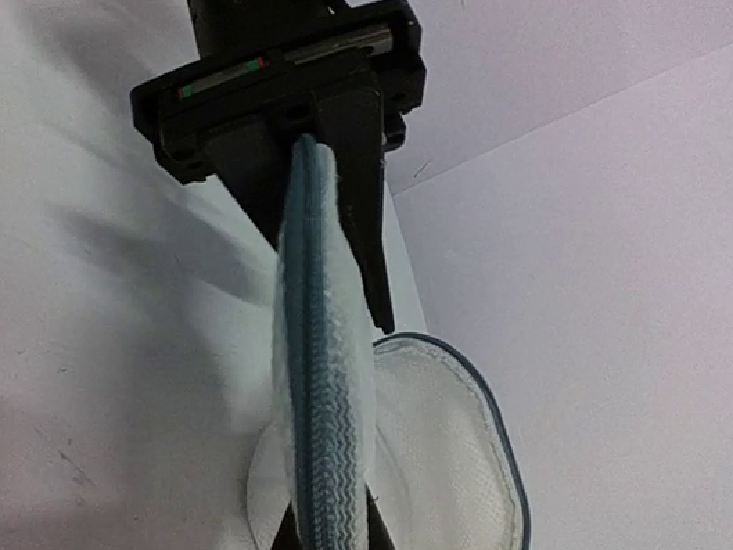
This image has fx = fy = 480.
From the lens, point <17, 202> is about 18.6 centimeters away.
In camera coordinates, point <674, 456> has a depth of 53.8 centimeters.
The estimated depth of point <83, 4> from the camera is 27.1 centimeters.
Relative to the camera, point <485, 169> sits at a depth of 81.7 centimeters.
